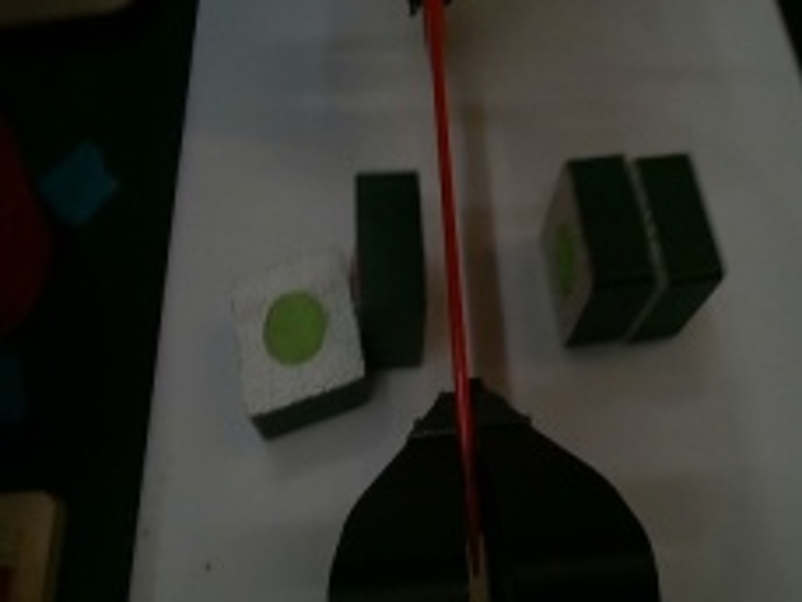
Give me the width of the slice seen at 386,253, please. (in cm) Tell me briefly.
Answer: The width of the slice seen at 386,253 is 1.9 centimetres.
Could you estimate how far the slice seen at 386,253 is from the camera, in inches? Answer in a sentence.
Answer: The slice seen at 386,253 appears at a camera distance of 6.1 inches.
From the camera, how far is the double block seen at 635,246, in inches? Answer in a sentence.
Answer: The distance from the camera to the double block seen at 635,246 is 6.3 inches.
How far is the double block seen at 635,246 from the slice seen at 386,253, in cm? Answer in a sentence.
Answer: Going straight from the double block seen at 635,246 to the slice seen at 386,253 covers 7.4 centimetres.
